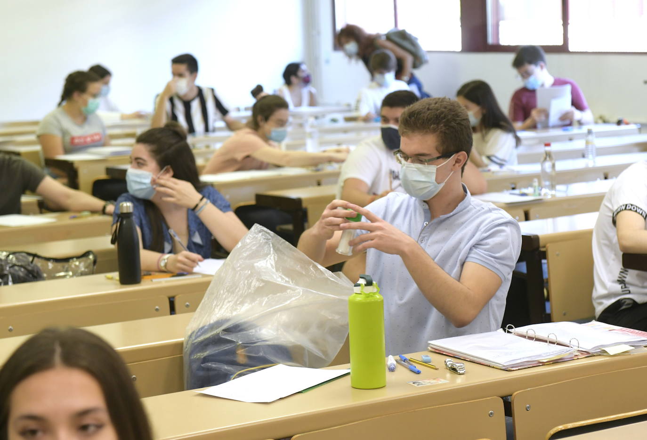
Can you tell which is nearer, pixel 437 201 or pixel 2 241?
pixel 437 201

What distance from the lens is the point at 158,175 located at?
9.15ft

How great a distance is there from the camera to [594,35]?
736cm

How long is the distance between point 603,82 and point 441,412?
6421 mm

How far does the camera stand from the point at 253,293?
5.92 ft

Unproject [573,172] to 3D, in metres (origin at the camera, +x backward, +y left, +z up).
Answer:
(-4.41, -1.42, 0.27)

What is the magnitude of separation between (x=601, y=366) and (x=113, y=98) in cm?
1018

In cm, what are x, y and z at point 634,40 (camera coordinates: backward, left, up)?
(-681, -273, 158)

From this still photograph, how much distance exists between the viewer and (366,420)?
53.8 inches

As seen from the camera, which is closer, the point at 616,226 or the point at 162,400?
the point at 162,400

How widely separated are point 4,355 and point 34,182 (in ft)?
7.21

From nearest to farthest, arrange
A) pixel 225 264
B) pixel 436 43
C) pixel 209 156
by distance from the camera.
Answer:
pixel 225 264, pixel 209 156, pixel 436 43

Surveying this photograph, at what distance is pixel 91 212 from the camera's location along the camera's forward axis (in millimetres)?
3748

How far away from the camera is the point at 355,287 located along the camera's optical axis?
1466 millimetres

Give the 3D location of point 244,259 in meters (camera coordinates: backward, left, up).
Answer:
(-1.87, 0.19, -0.09)

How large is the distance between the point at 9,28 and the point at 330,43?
4.66m

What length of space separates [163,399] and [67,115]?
4652mm

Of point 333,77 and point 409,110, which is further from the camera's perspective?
point 333,77

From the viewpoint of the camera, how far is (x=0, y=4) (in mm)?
10078

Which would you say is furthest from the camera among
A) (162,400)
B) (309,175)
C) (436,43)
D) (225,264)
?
(436,43)

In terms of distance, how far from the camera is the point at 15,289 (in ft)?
7.72

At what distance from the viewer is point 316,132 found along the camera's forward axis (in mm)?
6215

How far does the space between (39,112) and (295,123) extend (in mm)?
4100
